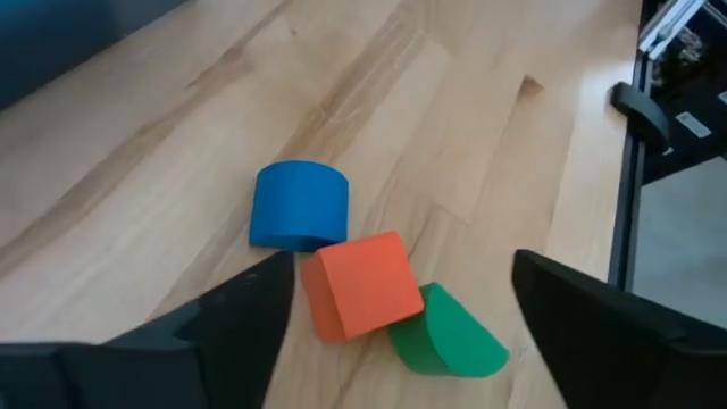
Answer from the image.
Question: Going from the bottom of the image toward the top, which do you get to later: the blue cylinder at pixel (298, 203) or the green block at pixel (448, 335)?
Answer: the blue cylinder

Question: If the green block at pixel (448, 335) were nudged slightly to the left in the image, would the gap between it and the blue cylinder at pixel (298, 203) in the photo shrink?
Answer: yes

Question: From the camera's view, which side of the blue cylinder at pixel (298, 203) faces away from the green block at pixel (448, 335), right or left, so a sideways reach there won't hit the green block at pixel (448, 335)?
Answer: left

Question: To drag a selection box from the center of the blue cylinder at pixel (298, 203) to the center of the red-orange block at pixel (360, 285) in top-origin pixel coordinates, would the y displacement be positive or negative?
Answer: positive

